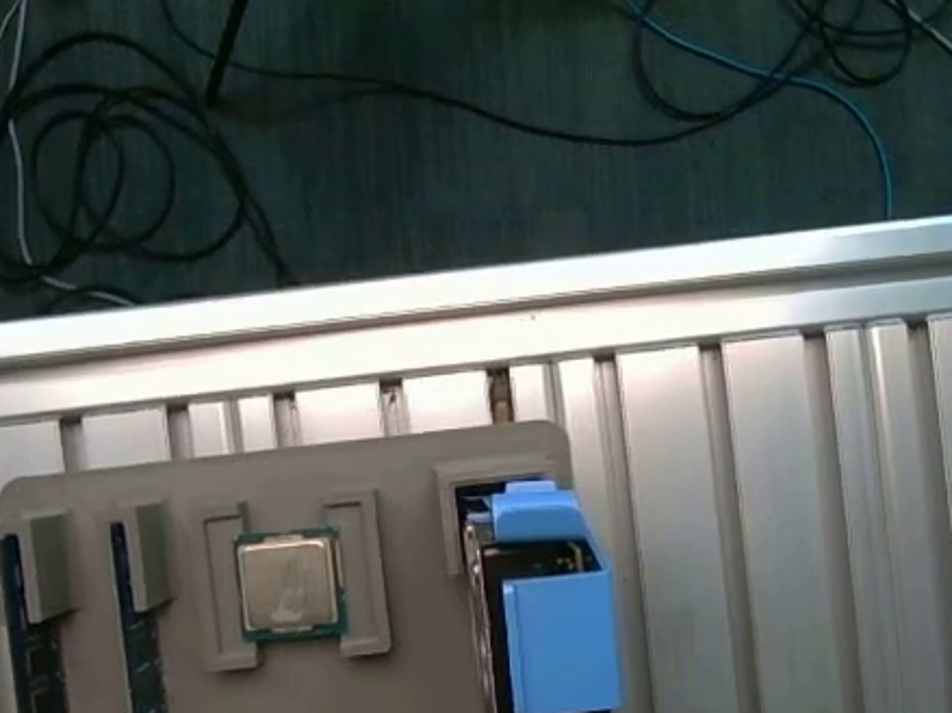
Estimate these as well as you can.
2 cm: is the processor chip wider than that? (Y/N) Y
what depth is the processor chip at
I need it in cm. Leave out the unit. 29.9
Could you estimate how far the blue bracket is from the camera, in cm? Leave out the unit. 16.1
